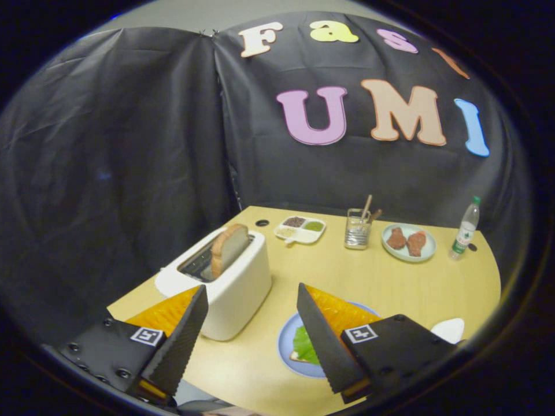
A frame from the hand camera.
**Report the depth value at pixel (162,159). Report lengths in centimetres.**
It's 62.3 centimetres away.

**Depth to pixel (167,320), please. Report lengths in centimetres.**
Around 7.3 centimetres.

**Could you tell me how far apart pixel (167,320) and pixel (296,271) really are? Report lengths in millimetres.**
Around 450 millimetres.

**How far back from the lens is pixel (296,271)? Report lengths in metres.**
Around 0.489 metres.

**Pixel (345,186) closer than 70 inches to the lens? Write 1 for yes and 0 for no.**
1

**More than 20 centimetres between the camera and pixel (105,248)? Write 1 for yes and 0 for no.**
1

